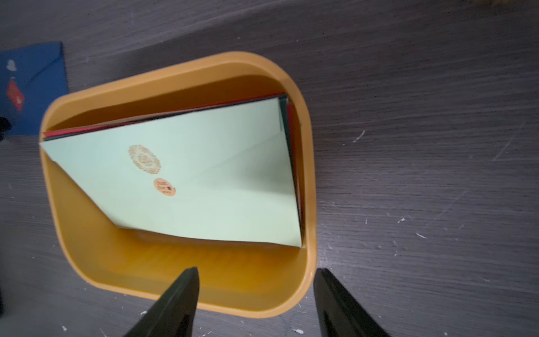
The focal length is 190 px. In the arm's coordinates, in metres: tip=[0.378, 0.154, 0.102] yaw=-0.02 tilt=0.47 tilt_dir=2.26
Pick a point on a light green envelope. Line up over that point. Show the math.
Light green envelope: pixel (216, 153)
Spot straight below the gripper: (284, 232)
Offset right in the image ≈ -0.042 m
Offset up in the image ≈ 0.056 m
Image right, in the arm's axes = (cos(yaw), sin(yaw)) = (cos(-0.02), sin(-0.02)) = (1.000, -0.020)
Image up, in the arm's axes = (-sin(yaw), cos(yaw)) = (0.020, 1.000)
Move = offset right * image right + offset up * image up = -0.042 * (1.000, -0.020) + 0.056 * (0.020, 1.000) = (-0.041, 0.057) m
New position = tip + move = (0.378, 0.154) + (-0.041, 0.057) = (0.337, 0.211) m
Length of the move = sqrt((-0.041)^2 + 0.057^2) = 0.070 m
Lined up before the move (within 0.02 m)? 0.070 >= 0.02, so no
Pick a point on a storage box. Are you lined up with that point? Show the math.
Storage box: pixel (255, 277)
Spot straight below the gripper: (284, 232)
Offset right in the image ≈ -0.023 m
Offset up in the image ≈ -0.040 m
Image right, in the arm's axes = (cos(yaw), sin(yaw)) = (cos(-0.02), sin(-0.02)) = (1.000, -0.020)
Image up, in the arm's axes = (-sin(yaw), cos(yaw)) = (0.020, 1.000)
Move = offset right * image right + offset up * image up = -0.023 * (1.000, -0.020) + (-0.040) * (0.020, 1.000) = (-0.024, -0.040) m
New position = tip + move = (0.378, 0.154) + (-0.024, -0.040) = (0.354, 0.114) m
Length of the move = sqrt((-0.024)^2 + (-0.040)^2) = 0.047 m
Lined up (within 0.02 m)? 0.047 >= 0.02, so no
